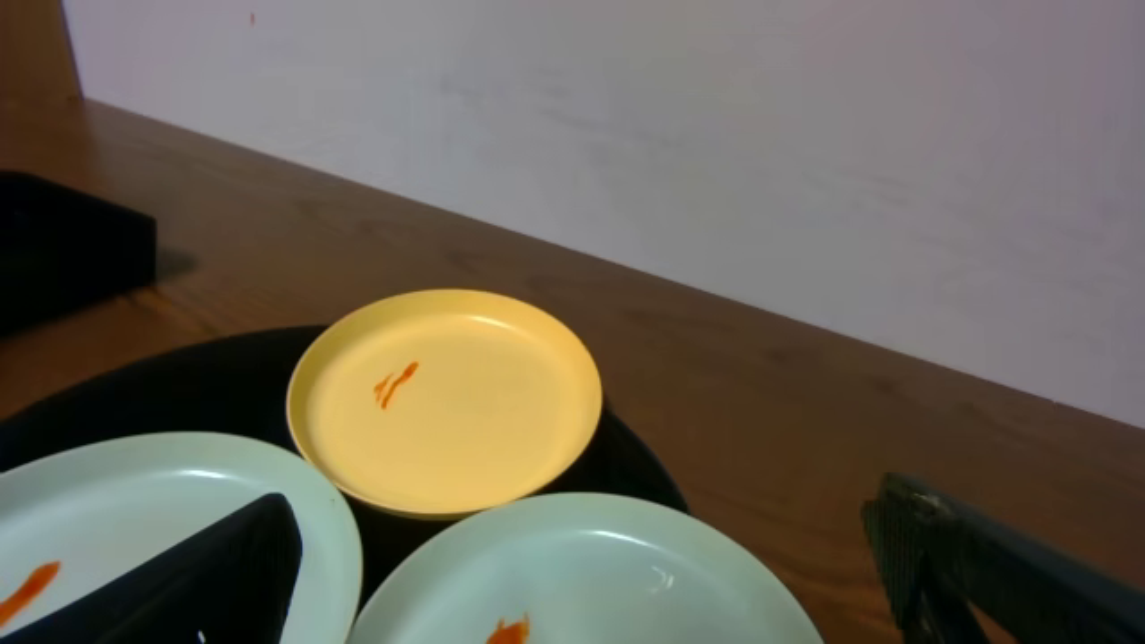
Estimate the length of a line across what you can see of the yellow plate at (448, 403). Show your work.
Actual size ≈ 18.0 cm
Opposite edges: (287, 405), (602, 405)
Size in pixels = 602 − 287 = 315 px
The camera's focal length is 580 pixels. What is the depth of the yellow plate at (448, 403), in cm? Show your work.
Depth = focal length × actual size ÷ size in pixels = 580 × 18.0 ÷ 315 = 33.1 cm
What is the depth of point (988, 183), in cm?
47.6
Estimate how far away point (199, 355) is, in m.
0.366
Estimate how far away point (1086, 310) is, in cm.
49.1
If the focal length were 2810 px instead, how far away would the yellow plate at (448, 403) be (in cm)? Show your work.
Depth = focal length × actual size ÷ size in pixels = 2810 × 18.0 ÷ 315 = 160.6 cm
